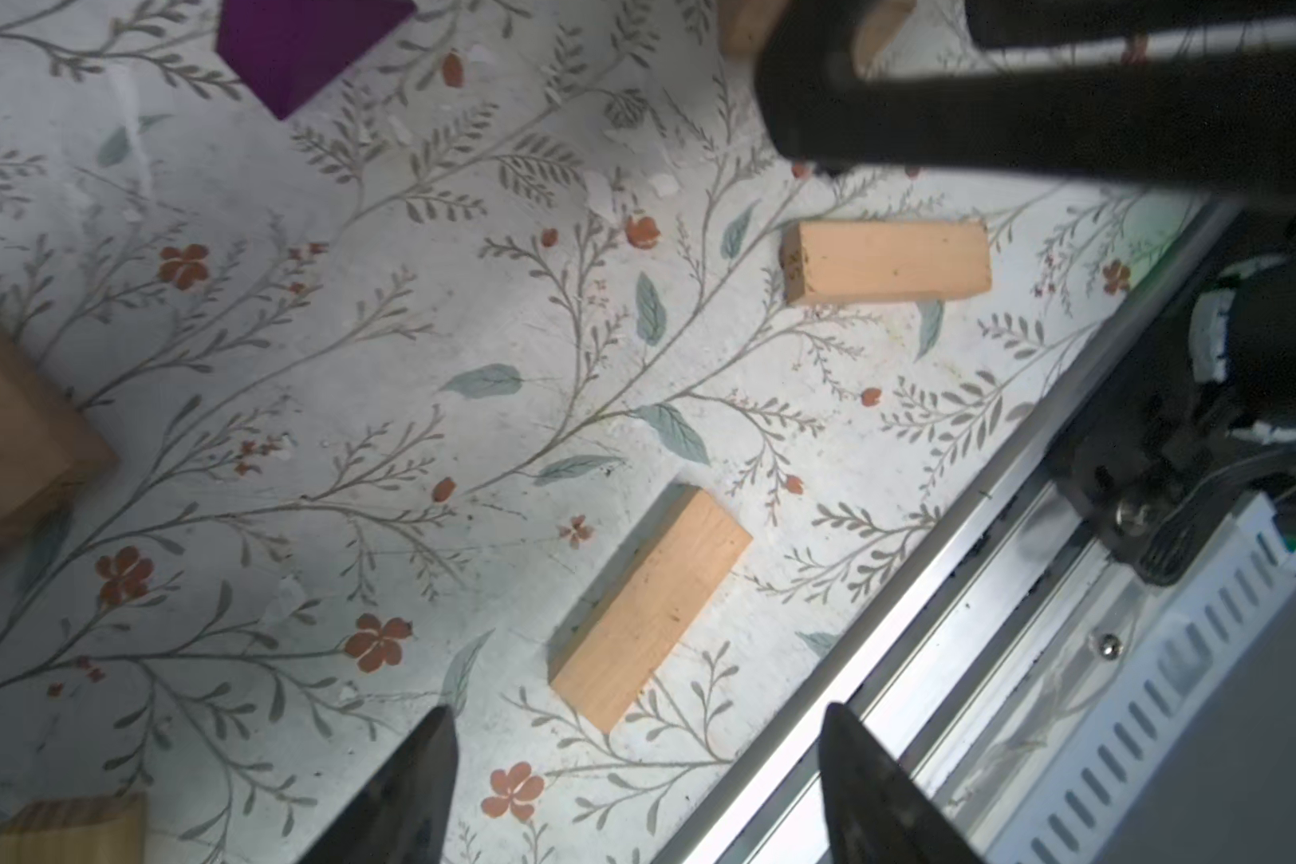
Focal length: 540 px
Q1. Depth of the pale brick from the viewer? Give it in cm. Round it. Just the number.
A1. 17

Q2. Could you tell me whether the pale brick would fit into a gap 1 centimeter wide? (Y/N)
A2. N

